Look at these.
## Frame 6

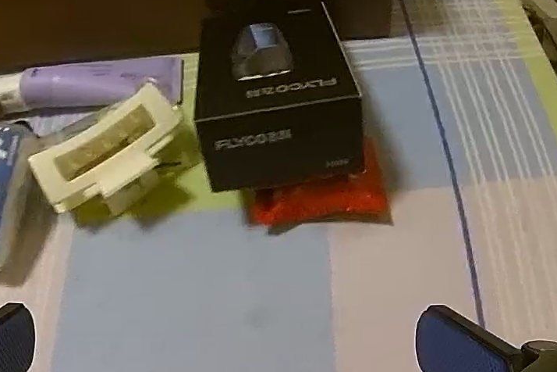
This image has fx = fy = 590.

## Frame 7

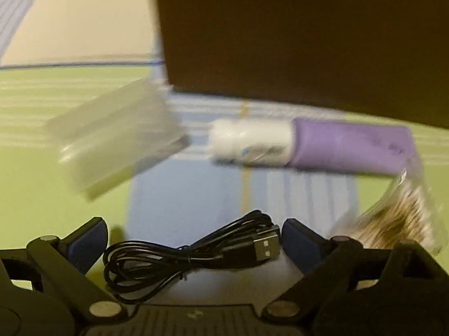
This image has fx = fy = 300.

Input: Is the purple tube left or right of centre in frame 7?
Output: right
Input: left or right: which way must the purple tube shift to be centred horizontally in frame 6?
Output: right
